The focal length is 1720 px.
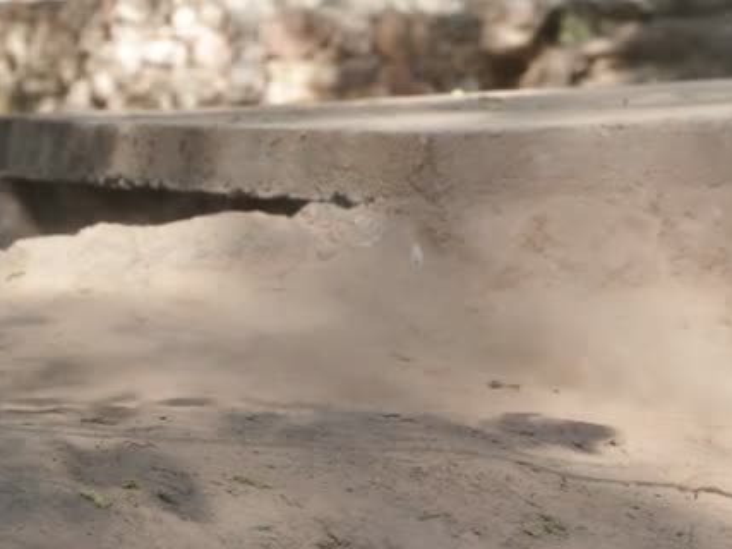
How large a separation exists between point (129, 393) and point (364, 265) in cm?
111

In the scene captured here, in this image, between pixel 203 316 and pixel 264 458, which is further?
pixel 203 316

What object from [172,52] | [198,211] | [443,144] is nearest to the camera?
[443,144]

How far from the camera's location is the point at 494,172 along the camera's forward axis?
4370 millimetres

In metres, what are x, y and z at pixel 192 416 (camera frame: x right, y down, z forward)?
(-0.31, 0.25, 3.05)

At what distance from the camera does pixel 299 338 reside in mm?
3857

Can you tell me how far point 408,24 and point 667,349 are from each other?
416cm

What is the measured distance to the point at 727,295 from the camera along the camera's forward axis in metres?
4.36

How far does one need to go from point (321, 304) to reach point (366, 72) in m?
3.91

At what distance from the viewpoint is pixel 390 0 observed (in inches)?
318

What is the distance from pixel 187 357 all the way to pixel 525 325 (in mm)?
902

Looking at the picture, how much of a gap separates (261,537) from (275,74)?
18.3 feet

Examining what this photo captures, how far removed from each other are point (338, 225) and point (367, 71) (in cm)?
355

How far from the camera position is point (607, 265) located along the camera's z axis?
4345 mm

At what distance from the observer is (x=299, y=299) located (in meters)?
4.14

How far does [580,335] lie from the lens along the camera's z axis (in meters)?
4.06

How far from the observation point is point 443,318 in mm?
4105

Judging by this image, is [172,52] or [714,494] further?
[172,52]

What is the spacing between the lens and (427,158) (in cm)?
434

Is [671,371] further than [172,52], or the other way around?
[172,52]

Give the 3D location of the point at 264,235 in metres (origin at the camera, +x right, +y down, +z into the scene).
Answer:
(-0.26, -0.10, 4.46)

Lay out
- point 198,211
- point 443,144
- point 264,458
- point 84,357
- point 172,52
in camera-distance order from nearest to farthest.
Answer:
point 264,458
point 84,357
point 443,144
point 198,211
point 172,52

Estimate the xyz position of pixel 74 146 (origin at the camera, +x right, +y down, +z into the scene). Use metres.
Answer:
(-0.93, -0.41, 5.53)
